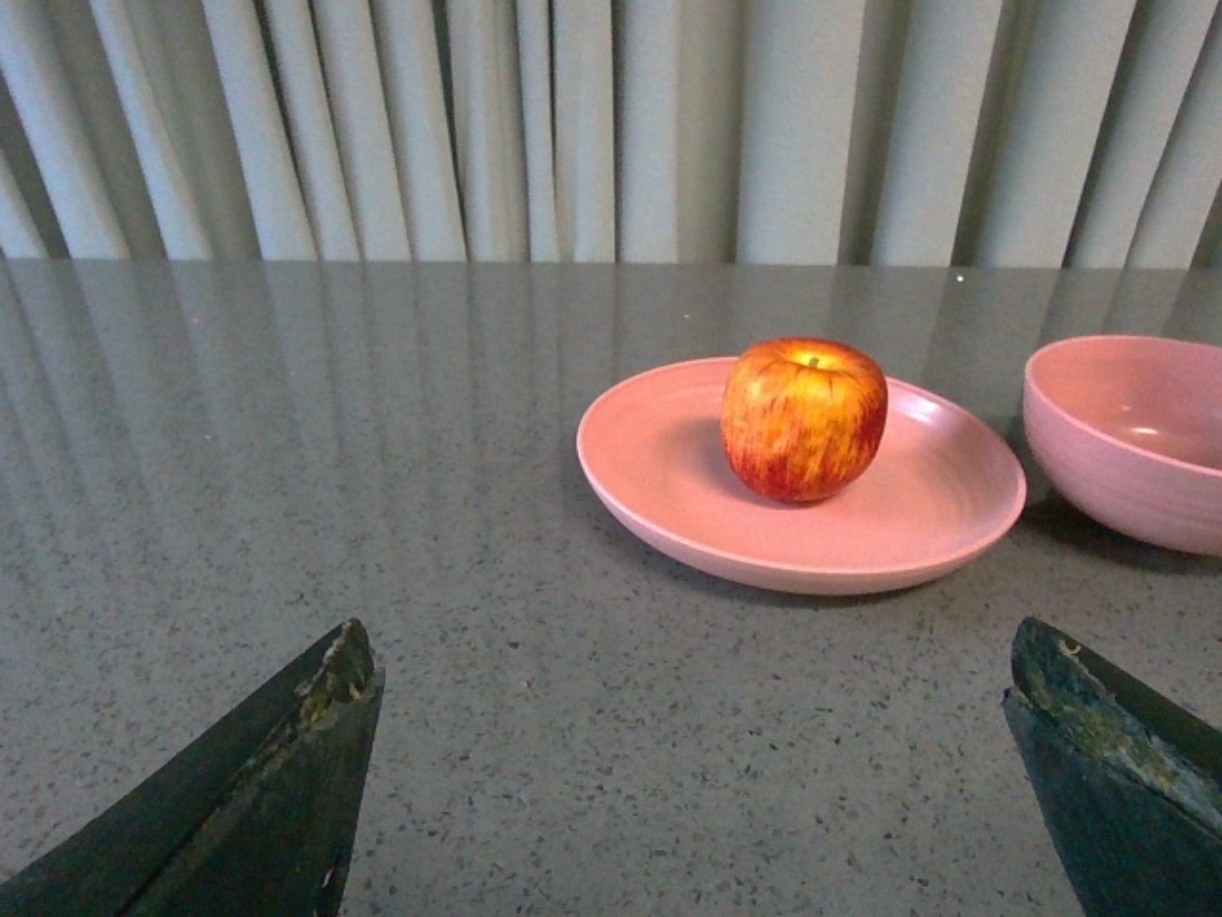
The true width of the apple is 6.7 centimeters.
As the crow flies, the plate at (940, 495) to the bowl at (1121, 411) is 12.8 centimeters.
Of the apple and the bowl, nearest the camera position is the apple.
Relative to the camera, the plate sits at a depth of 33.8 centimeters.
